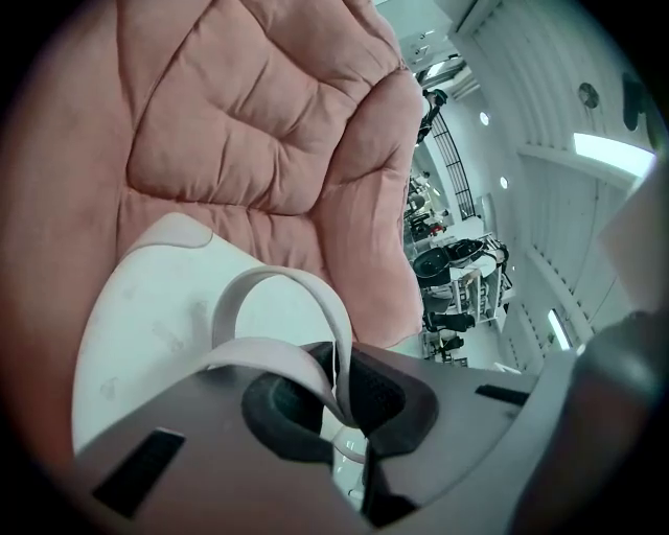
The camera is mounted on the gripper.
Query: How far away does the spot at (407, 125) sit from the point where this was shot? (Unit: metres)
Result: I'd say 0.301 metres.
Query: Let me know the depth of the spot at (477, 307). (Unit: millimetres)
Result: About 2787 millimetres from the camera.
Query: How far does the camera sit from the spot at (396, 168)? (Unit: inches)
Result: It's roughly 13.4 inches from the lens.
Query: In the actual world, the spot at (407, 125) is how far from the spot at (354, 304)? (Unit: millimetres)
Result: About 459 millimetres.
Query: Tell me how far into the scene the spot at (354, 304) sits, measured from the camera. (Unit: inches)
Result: The camera is 13.6 inches from the spot at (354, 304).
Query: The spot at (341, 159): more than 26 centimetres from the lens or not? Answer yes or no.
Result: Yes
